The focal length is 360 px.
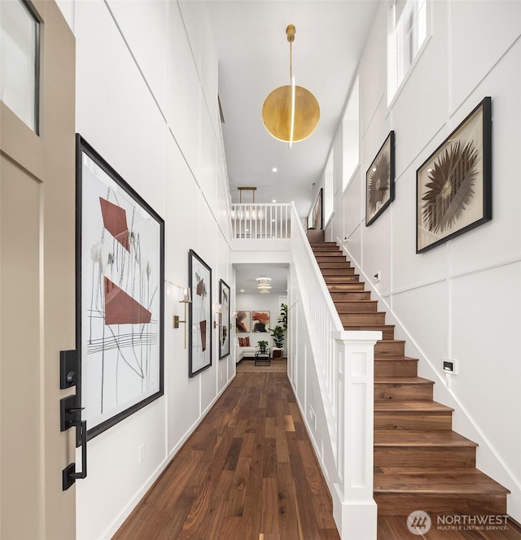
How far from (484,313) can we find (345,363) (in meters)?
1.13

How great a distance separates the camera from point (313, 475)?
2863 mm

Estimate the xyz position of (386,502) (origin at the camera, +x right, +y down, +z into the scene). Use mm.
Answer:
(786, 1453, 2268)

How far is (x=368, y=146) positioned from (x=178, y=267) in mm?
3805

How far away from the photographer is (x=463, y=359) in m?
2.79

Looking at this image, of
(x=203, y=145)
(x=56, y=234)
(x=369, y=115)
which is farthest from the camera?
(x=369, y=115)

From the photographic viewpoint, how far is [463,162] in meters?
2.83

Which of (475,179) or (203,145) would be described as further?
(203,145)

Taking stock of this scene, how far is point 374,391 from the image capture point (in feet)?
10.5

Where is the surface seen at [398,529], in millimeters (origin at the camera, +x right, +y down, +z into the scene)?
(814, 1535, 2141)

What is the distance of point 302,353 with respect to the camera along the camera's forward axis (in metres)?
4.79

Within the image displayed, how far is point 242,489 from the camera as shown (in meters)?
2.63

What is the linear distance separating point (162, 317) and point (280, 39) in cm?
500

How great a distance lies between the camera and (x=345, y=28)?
215 inches

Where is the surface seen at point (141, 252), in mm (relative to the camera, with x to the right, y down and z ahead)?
(-785, -115, 2387)

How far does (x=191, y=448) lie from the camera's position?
3.46 meters

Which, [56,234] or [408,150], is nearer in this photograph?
[56,234]

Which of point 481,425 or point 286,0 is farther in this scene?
point 286,0

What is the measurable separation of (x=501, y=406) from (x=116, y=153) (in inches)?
112

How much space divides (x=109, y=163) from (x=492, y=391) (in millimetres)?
2791

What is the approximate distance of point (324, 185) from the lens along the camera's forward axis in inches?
407

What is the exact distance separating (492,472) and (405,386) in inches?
37.2

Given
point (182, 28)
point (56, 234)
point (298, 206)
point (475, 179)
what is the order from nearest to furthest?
point (56, 234)
point (475, 179)
point (182, 28)
point (298, 206)
